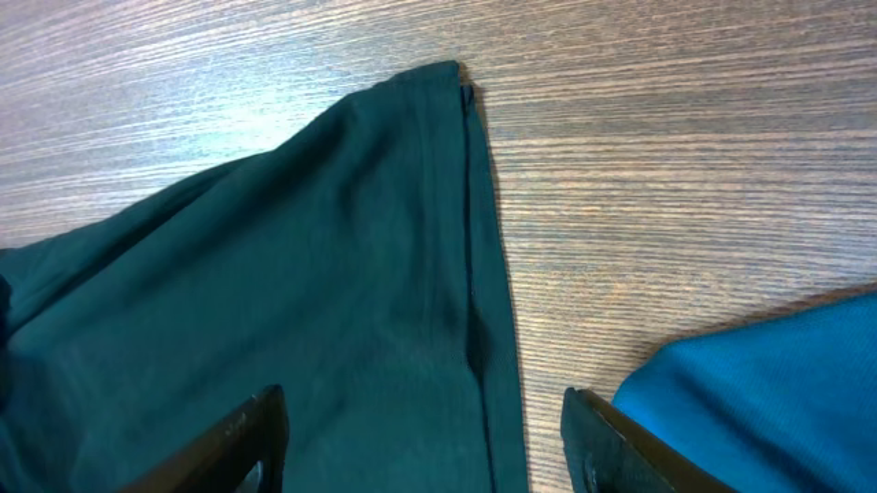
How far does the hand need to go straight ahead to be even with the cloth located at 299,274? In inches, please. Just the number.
4.6
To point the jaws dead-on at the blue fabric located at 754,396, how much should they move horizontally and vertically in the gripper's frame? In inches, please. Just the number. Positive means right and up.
[+4.1, -1.4]
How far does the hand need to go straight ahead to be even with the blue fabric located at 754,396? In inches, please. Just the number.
1.6
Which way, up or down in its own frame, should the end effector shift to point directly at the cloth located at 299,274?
down
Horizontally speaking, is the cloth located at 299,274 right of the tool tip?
No.
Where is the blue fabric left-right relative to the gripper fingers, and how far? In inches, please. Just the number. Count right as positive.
+4.1
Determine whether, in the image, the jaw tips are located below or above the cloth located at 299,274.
Below.
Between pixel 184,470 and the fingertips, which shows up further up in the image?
The fingertips.
